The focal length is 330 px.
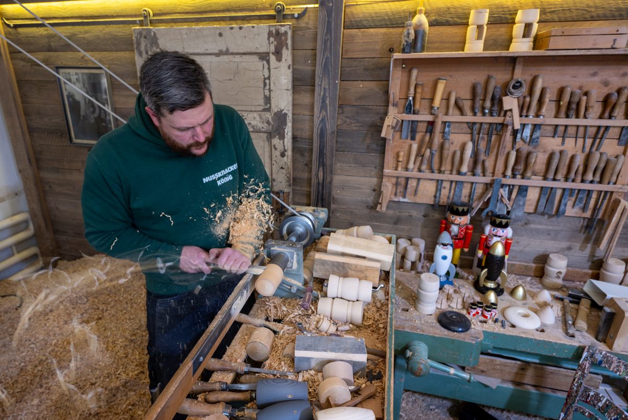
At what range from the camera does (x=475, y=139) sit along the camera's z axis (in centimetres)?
245

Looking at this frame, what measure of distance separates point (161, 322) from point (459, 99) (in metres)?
2.45

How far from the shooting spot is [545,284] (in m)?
2.51

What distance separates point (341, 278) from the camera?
5.85ft

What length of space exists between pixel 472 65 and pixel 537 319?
5.68ft

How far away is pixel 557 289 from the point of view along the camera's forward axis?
2.49 metres

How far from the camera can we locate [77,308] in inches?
118

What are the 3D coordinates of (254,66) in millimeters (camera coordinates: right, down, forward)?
(-488, -1165, 2682)

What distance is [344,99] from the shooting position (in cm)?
264

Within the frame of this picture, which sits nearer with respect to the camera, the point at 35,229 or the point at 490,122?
the point at 490,122

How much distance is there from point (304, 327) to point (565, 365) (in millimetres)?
1756

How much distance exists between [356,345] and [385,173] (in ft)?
5.37

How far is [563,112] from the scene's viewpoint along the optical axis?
2256 millimetres

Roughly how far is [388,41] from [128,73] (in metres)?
2.29

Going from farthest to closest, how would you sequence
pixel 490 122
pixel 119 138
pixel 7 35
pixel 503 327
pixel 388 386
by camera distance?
pixel 7 35, pixel 490 122, pixel 503 327, pixel 119 138, pixel 388 386

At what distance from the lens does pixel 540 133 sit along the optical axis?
2.36 meters

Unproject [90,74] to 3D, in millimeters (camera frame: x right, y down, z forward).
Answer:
(-2088, -1267, 3074)

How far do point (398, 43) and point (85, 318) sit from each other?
345 cm

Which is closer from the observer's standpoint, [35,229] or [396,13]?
[396,13]

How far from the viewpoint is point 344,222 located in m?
3.01

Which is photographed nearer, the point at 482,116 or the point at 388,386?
the point at 388,386

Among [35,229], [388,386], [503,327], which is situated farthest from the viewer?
[35,229]

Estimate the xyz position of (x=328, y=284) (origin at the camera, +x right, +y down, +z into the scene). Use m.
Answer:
(0.08, 0.40, 1.76)
